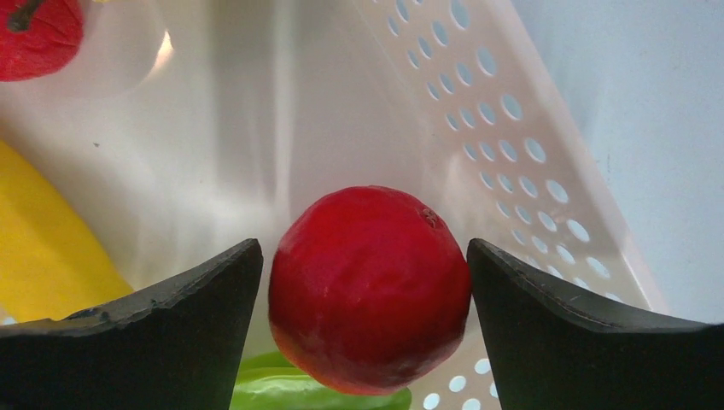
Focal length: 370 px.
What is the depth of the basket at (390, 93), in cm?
16.8
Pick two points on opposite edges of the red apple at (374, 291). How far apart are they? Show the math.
True span ≈ 6.7 cm
Edge pixels: (270, 274), (469, 307)
Span in the image = √((469 − 270)² + (307 − 274)²) = 202 px
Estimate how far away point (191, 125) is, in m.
0.16
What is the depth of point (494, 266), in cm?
11.9
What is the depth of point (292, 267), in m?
0.12
